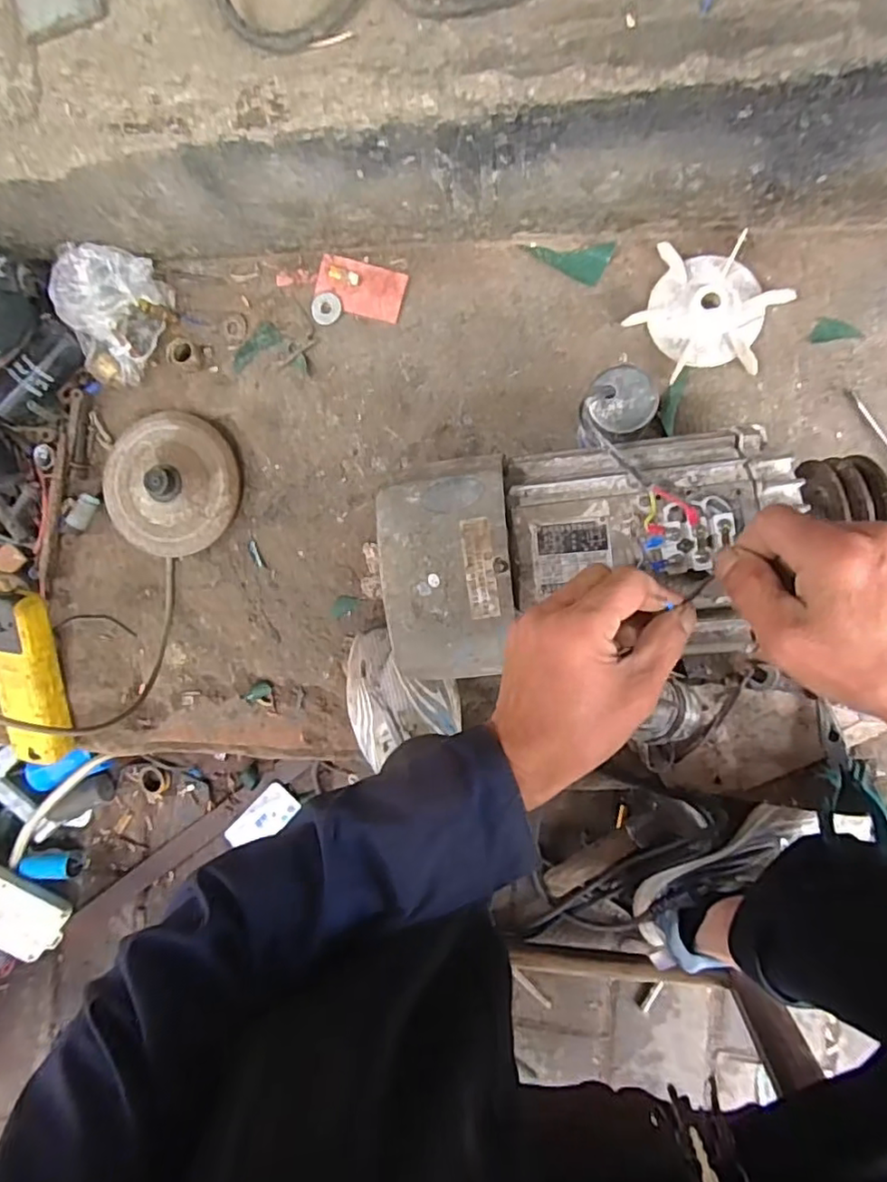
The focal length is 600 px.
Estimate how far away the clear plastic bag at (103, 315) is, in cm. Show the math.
Edge pixels: (111, 246), (111, 383)
Real span ≈ 13.7 cm
Span in the image = 383 - 246 = 137 px
Distance = focal length · real span / span in the image = 600 · 13.7 / 137 = 60.0 cm
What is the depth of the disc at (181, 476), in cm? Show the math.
Edge pixels: (172, 411), (172, 559)
Real span ≈ 15.1 cm
Span in the image = 559 - 411 = 148 px
Distance = focal length · real span / span in the image = 600 · 15.1 / 148 = 61.2 cm
